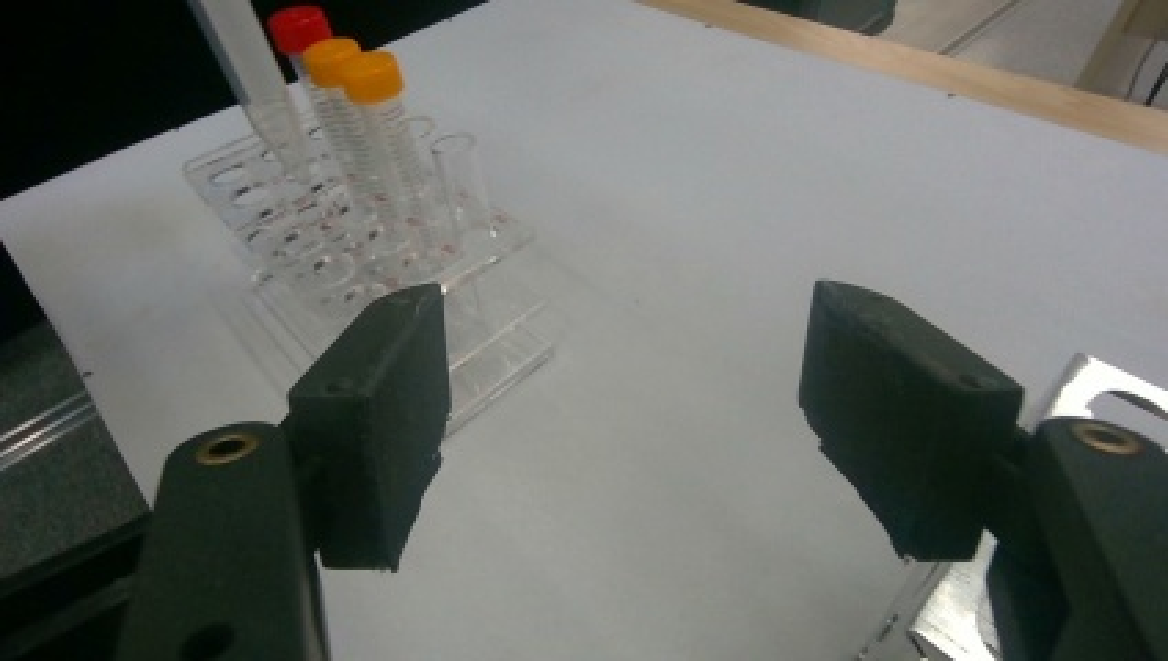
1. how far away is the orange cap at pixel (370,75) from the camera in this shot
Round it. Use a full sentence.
Seen from the camera, the orange cap at pixel (370,75) lies at a depth of 21 cm.
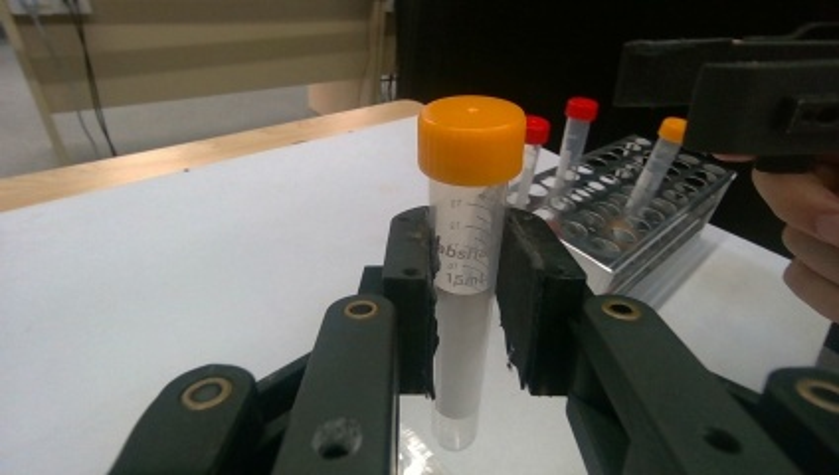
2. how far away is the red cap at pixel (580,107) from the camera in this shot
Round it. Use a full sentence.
Seen from the camera, the red cap at pixel (580,107) lies at a depth of 31 cm.
